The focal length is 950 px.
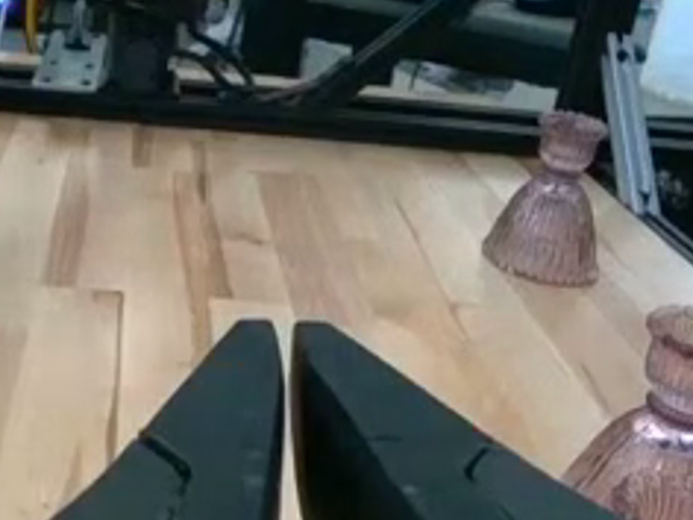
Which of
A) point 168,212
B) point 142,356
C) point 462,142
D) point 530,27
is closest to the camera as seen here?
point 142,356

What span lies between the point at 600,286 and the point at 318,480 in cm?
53.0

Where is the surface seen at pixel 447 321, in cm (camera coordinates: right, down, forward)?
(5.2, 3.3, 53.3)

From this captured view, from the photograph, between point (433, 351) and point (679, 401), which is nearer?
point (679, 401)

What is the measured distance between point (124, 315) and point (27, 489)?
0.427ft

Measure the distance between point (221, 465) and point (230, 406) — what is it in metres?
0.011

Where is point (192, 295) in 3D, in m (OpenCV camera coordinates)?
(-0.083, 0.019, 0.503)

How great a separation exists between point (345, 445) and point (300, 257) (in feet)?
1.568

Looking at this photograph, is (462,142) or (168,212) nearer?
(168,212)

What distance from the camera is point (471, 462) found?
75 mm

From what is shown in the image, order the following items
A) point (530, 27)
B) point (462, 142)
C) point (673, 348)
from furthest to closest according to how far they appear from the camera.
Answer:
1. point (530, 27)
2. point (462, 142)
3. point (673, 348)

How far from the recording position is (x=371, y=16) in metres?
1.055

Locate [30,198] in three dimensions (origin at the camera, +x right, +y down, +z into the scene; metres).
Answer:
(-0.191, -0.037, 0.555)

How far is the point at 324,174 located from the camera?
66.3cm

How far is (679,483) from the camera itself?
9.78 inches

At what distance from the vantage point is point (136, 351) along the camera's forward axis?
453 mm

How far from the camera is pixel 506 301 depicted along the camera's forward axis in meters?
0.565

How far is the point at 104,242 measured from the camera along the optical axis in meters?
0.529

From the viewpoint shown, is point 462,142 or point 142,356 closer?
point 142,356

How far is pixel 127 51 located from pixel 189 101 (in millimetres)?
63

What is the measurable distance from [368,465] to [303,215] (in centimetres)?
53.1

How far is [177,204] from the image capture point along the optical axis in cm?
58.8

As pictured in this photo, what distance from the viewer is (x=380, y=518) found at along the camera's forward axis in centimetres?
7.5
